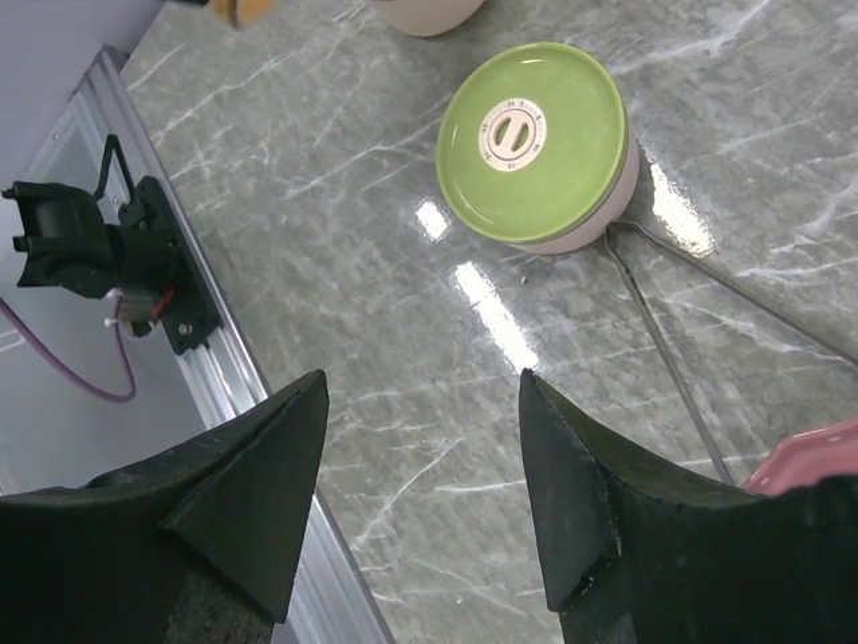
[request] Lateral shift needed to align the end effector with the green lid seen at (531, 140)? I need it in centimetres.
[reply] right: 5.8 cm
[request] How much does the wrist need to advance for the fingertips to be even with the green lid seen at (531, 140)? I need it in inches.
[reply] 7.7 in
